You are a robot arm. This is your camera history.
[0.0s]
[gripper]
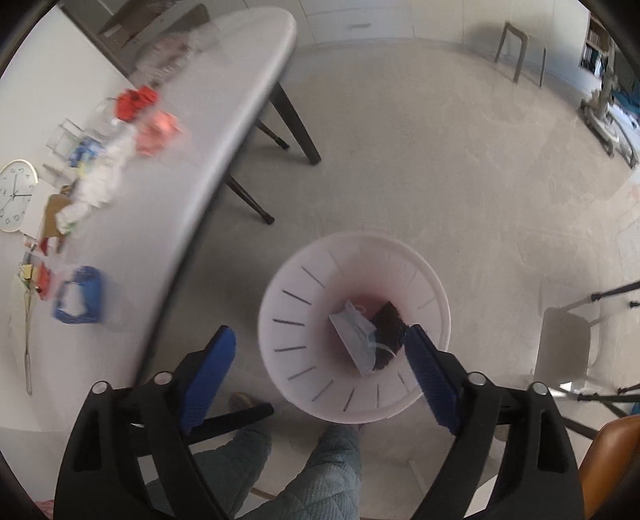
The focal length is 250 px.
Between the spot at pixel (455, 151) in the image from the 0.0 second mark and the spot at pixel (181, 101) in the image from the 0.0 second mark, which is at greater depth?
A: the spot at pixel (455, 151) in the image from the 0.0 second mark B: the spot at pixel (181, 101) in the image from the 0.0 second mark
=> A
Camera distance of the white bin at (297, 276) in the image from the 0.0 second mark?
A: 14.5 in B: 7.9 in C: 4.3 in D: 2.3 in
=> A
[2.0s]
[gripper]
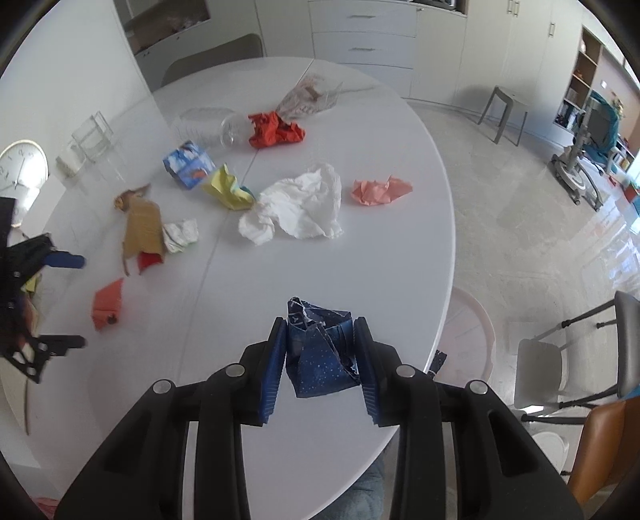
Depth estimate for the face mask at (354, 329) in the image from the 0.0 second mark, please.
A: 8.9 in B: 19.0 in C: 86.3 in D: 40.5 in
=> B
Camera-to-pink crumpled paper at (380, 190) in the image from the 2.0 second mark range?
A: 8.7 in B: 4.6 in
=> A
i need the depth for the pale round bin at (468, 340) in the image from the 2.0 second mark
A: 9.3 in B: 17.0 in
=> B
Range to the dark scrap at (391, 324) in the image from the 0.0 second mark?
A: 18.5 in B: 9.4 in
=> A
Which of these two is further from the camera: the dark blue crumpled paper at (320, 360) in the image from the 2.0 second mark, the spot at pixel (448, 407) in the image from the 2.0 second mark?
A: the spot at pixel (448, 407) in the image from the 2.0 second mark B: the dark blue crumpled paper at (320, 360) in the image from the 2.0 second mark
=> B
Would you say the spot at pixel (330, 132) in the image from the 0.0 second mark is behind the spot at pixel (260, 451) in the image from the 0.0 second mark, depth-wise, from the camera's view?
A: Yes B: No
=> A
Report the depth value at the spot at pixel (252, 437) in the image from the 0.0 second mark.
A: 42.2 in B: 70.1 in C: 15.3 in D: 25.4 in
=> D
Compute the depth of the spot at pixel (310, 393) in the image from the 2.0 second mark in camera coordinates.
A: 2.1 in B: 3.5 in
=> B
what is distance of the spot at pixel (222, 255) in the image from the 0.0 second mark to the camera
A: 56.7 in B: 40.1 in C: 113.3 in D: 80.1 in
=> B
